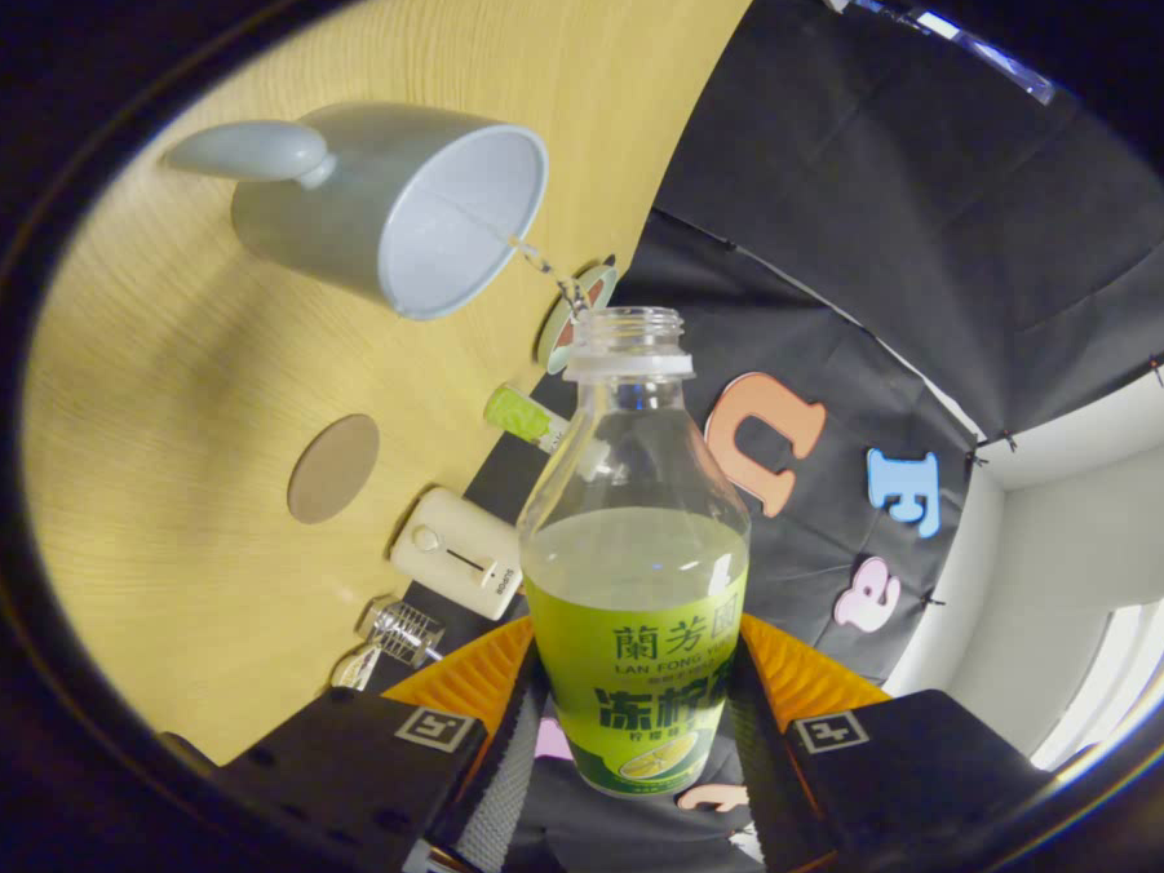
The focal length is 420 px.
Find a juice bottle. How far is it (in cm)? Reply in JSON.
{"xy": [634, 515], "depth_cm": 9.8}
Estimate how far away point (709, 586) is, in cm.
9.5
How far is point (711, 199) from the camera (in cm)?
82.8
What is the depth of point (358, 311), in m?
0.21
